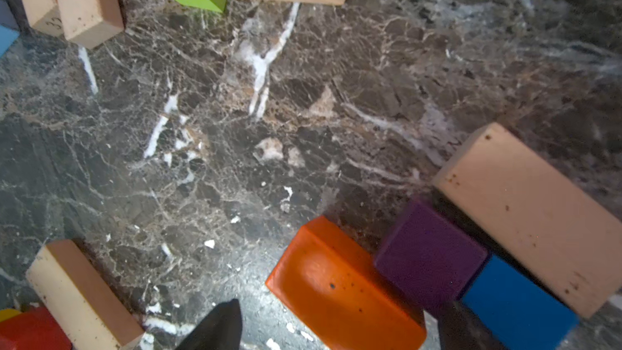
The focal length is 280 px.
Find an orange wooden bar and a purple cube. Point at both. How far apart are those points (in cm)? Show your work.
Orange wooden bar: at (327, 281), depth ≈ 11.1 cm
Purple cube: at (429, 259), depth ≈ 10.2 cm
Offset across the image ≈ 3.9 cm
Depth offset = 11.1 - 10.2 = 0.9 cm
Distance = sqrt(offset across the image^2 + depth offset^2) = sqrt(3.9^2 + 0.9^2) = 4.0 cm
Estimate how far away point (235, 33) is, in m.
0.153
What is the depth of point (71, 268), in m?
0.162
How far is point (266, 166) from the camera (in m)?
0.147
